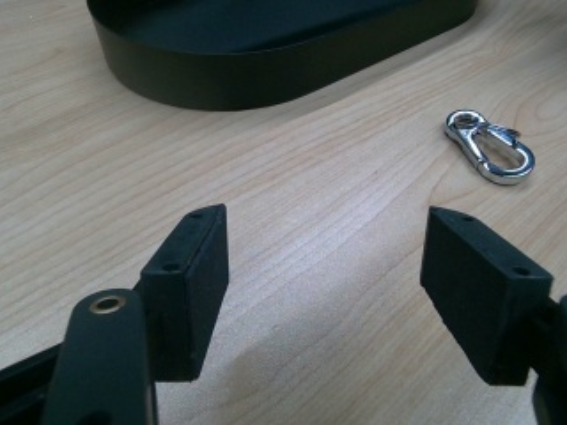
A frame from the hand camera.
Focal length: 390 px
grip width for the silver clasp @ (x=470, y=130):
23 millimetres
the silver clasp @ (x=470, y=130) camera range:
183 millimetres
